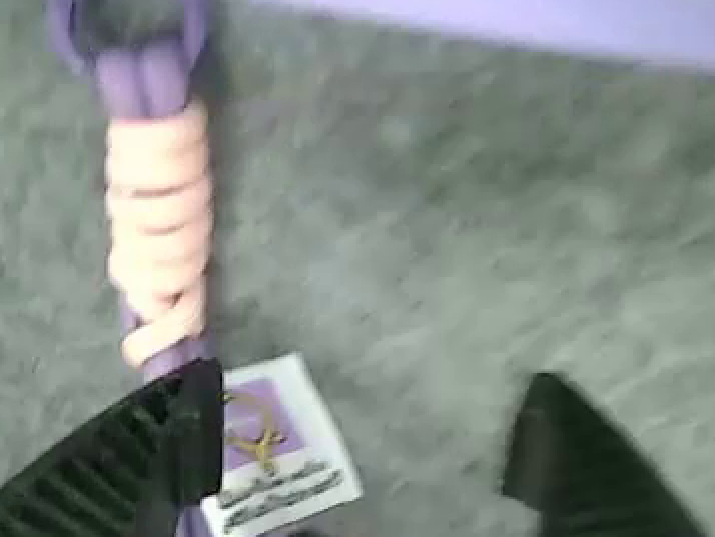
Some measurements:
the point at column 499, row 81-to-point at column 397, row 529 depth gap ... 0.047 m
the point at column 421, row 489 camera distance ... 0.187 m
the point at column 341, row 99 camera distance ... 0.144 m
